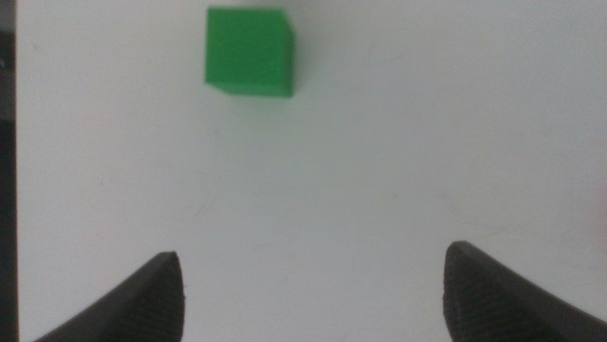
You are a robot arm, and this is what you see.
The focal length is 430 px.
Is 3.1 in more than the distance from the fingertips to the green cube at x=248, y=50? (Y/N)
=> N
